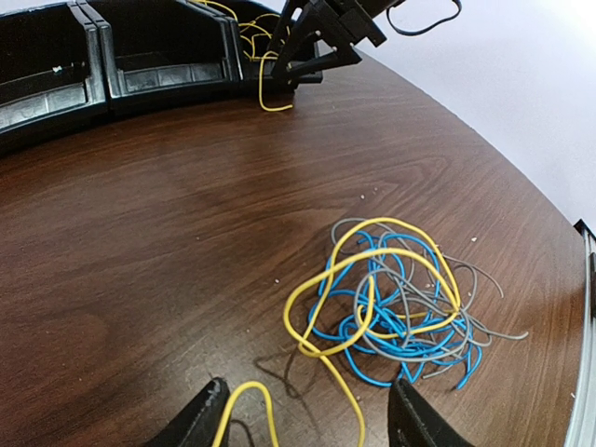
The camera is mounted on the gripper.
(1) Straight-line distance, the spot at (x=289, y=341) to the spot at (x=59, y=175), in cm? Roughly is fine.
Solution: 19 centimetres.
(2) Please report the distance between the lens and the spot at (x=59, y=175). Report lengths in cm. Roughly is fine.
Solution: 17 centimetres.
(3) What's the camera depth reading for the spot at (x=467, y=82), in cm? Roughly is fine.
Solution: 56 centimetres.
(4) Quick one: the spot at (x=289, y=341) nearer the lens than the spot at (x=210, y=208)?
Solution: Yes.
